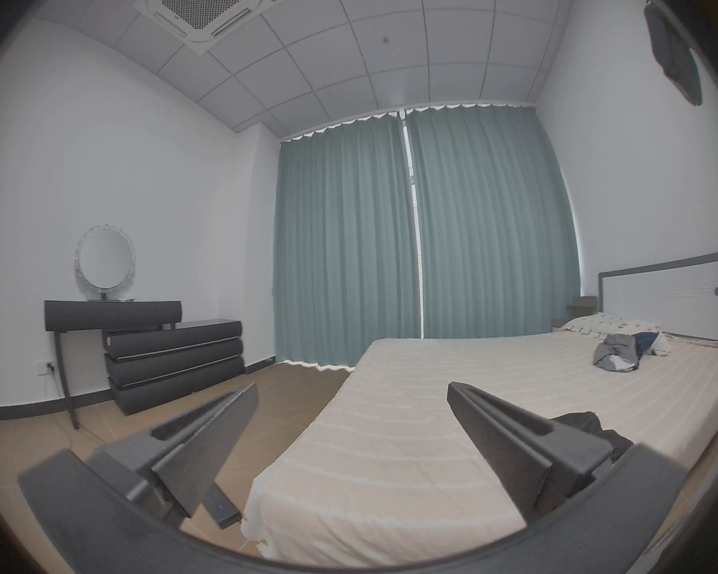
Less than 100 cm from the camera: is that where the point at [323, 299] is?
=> no
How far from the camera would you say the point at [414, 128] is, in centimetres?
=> 193.9
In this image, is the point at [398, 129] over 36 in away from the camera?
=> yes
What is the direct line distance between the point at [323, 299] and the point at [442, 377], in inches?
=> 61.8
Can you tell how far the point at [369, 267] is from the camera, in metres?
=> 2.043
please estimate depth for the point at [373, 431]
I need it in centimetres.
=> 45.4
